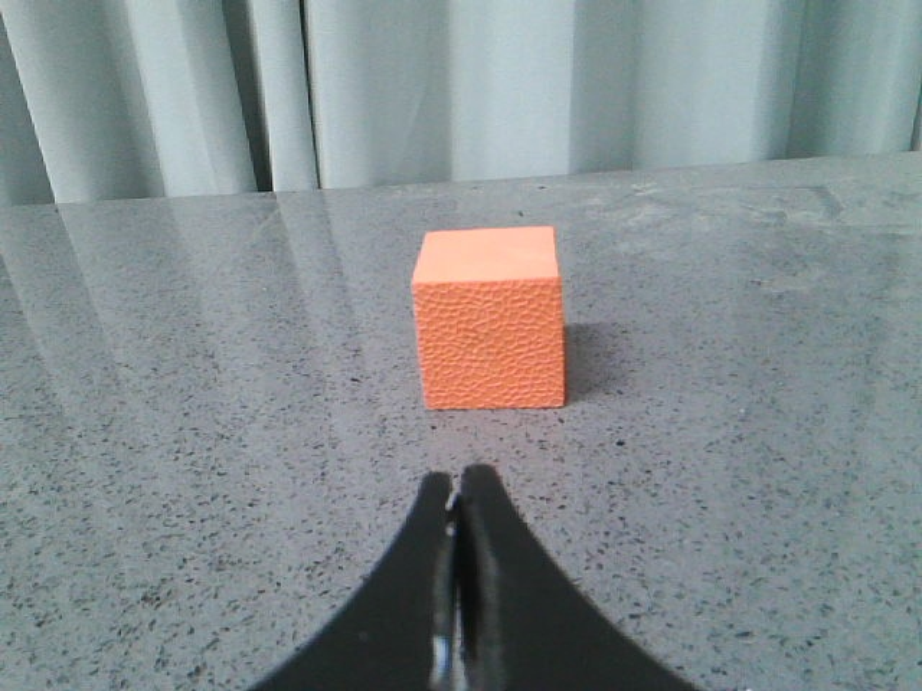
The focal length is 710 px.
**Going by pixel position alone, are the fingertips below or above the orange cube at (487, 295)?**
Below

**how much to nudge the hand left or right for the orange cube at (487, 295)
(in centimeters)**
Right by 0.8 cm

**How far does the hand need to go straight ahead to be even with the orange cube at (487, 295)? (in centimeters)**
16.5 cm

